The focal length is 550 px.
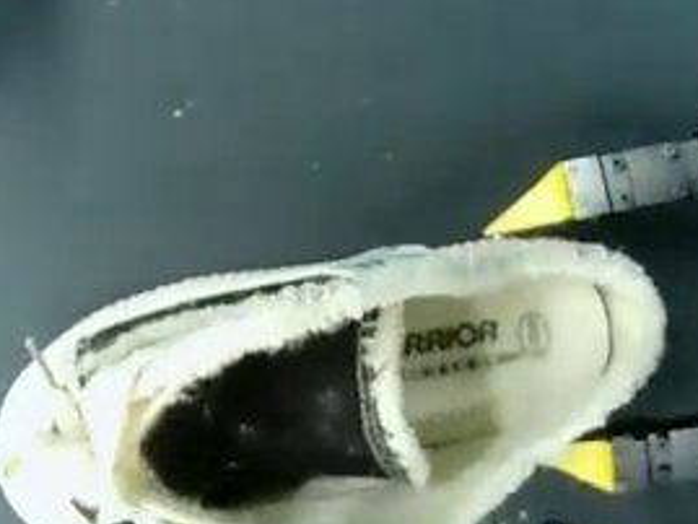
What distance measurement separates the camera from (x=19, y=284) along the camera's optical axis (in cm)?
23.2

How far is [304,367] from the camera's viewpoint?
0.509ft

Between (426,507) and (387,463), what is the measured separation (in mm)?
17

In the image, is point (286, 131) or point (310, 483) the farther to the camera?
point (286, 131)

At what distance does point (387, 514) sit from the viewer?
0.142 meters

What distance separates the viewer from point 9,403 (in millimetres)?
184

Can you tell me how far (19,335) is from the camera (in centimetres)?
23.0

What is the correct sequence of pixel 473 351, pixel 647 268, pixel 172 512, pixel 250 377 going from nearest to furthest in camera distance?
pixel 172 512 → pixel 250 377 → pixel 473 351 → pixel 647 268

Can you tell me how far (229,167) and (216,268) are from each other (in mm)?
44

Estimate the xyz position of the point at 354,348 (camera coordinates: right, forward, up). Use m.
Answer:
(0.002, 0.153, -0.024)

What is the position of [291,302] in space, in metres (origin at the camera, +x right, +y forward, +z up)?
(-0.013, 0.123, -0.009)

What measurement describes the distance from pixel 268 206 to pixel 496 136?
102 millimetres

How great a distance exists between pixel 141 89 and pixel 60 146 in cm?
4.8

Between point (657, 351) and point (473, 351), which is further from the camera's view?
point (473, 351)

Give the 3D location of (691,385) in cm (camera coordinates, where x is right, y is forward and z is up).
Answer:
(15.9, 21.3, -5.1)

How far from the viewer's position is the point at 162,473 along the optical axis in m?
0.146

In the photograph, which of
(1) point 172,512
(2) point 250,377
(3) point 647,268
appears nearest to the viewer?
(1) point 172,512

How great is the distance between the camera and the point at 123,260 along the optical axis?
0.755 ft

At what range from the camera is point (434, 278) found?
0.472 ft

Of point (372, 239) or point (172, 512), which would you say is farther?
point (372, 239)

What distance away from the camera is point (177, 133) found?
0.768 feet

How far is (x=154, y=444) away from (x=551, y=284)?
0.484 feet

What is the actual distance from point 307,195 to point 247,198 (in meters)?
0.025
